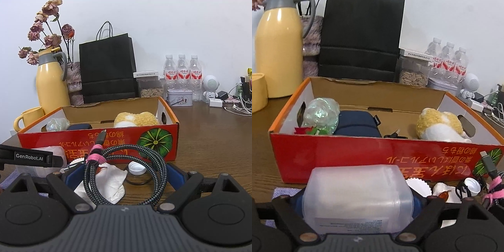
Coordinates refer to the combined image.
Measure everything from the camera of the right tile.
Depth check: is the black paper bag @ (362,35) in front of the spot at pixel (381,144) from the camera's point of view? Write 1 for yes and 0 for no.

0

Tell me the distance between the red cardboard box @ (381,159) and the translucent plastic container @ (357,199). Report lengths in cm. Tell me briefly.

Estimated: 6.6 centimetres.

Give me the depth of the spot at pixel (476,45). Report lengths in cm. Tell me briefly.

Close to 60.9 centimetres.

